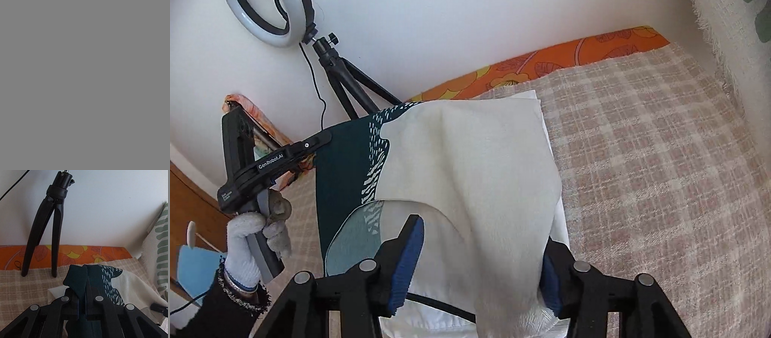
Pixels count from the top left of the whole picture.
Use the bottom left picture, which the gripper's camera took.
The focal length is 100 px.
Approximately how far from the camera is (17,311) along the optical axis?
12.4 centimetres

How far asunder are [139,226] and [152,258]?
198 mm

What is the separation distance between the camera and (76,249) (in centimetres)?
33.5

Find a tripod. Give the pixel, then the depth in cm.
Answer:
(56,234), 16.1 cm

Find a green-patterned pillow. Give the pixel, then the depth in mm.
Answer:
(162,246), 431 mm

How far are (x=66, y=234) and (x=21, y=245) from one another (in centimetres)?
13.6

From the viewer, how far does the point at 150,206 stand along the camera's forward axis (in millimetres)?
350

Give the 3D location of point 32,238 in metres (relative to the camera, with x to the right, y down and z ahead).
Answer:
(-0.085, -0.025, 0.146)

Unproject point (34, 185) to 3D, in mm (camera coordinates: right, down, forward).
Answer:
(-95, -132, 138)

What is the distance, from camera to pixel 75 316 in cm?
6.7

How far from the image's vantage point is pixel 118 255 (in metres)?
0.454

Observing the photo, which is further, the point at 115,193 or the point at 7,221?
the point at 115,193

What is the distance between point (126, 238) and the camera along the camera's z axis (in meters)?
0.479

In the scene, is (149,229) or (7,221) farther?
(149,229)

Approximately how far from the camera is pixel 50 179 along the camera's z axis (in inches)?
5.69

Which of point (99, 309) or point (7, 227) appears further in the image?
point (7, 227)

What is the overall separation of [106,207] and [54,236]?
192 mm

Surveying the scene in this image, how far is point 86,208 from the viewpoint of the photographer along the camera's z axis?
0.246 metres

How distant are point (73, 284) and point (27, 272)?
139 mm
